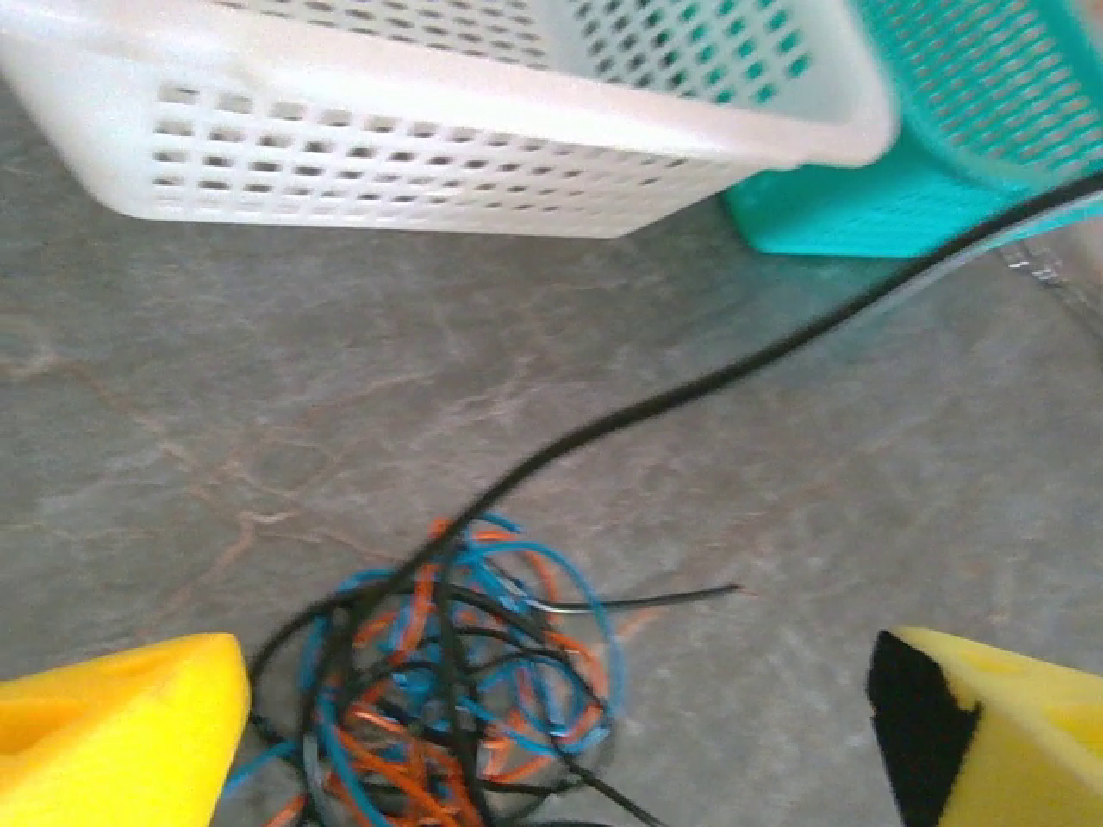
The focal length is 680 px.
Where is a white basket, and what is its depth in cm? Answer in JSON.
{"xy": [485, 116], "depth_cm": 13.4}
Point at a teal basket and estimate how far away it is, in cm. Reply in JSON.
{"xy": [997, 78], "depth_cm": 40.9}
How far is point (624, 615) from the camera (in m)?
0.226
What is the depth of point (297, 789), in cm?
16.5
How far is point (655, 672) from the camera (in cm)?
22.3
